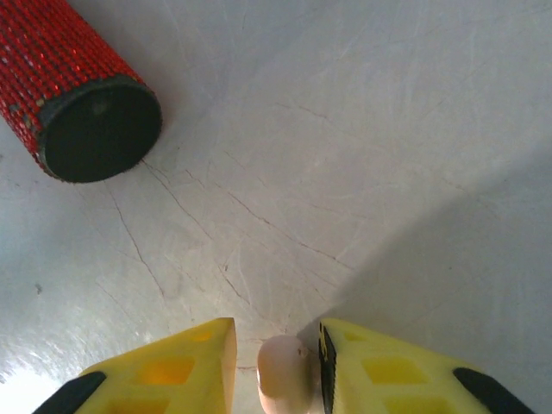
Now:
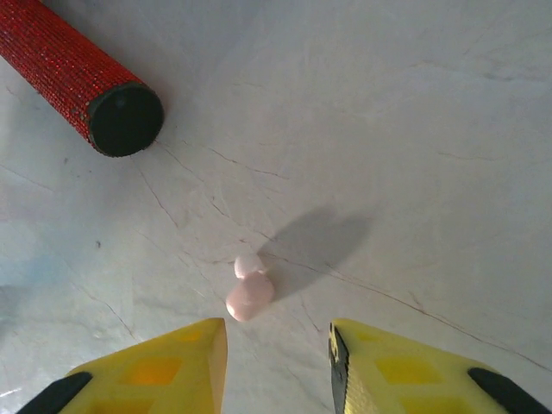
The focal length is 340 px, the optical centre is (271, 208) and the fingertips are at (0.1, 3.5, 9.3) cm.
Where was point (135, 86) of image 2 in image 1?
[126, 84]
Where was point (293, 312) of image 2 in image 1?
out of view
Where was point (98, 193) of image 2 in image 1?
[46, 217]
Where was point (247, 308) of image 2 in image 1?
out of view
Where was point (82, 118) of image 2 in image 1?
[28, 125]
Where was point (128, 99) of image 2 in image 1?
[111, 104]
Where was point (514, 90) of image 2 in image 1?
out of view
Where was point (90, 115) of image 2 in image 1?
[44, 123]
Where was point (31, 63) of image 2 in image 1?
out of view
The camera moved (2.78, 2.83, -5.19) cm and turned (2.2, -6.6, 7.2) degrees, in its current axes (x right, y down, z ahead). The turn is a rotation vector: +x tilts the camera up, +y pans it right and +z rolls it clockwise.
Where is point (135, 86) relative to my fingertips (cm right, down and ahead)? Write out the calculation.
Same point in image 1: (126, 84)
Lens distortion: small
With the camera's turn undone = (126, 84) rotated by (-2.2, 6.6, -7.2) degrees = (159, 119)
Disparity in y = 119 - 86 = 33 px
Pixels from centre = 119 - 208 = -89 px
Depth = (focal length * move down - pixels from centre * move ahead) / disparity = (340 * 2.83 - (-89) * (-5.19)) / 33 = (962.2 - 461.91) / 33 = 500.29 / 33 = 15.2 cm
Right of the camera = (x - centre x) * depth / focal length = (135 - 271) * 15.2 / 340 = -6.1 cm
Down from the camera = (y - centre y) * depth / focal length = (86 - 208) * 15.2 / 340 = -5.5 cm
Offset = (right, down, depth) - fingertips = (-6.1, -5.5, 15.2) - (0.1, 3.5, 9.3) = (-6.2, -9.0, 5.9) cm
Between the fingers? no
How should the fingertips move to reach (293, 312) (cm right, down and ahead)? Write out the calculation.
Same point in image 1: out of view, so can't triangulate
Estimated depth ≈ 13.9 cm
Right of the camera = (x - centre x) * depth / focal length = (293 - 271) * 13.9 / 340 = 0.9 cm
Down from the camera = (y - centre y) * depth / focal length = (312 - 208) * 13.9 / 340 = 4.3 cm
Offset = (right, down, depth) - fingertips = (0.9, 4.3, 13.9) - (0.1, 3.5, 9.3) = (0.8, 0.8, 4.6) cm
Between the fingers? no
